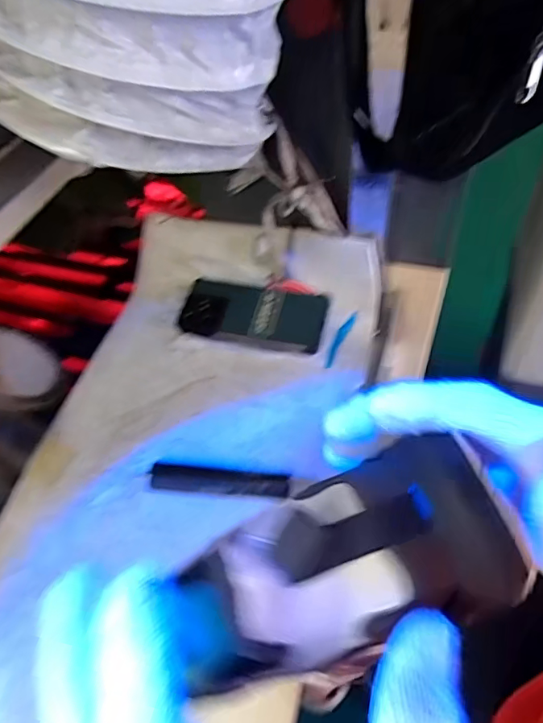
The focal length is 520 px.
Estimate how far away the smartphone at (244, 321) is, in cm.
58.7
